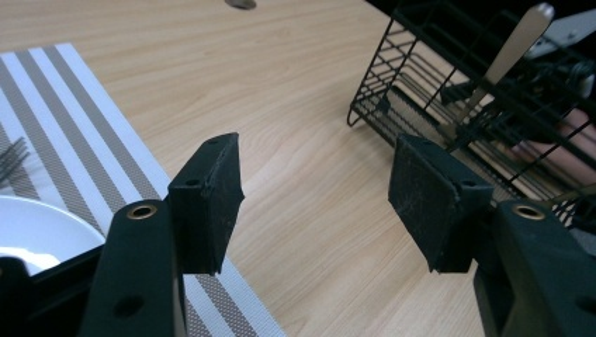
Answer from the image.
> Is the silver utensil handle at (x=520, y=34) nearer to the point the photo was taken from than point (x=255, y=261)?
yes
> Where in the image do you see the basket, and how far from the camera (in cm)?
(x=420, y=77), 45.9 cm
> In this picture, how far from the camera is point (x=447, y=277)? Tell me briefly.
Its depth is about 25.7 cm.
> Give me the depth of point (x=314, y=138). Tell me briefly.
About 32.1 cm from the camera.
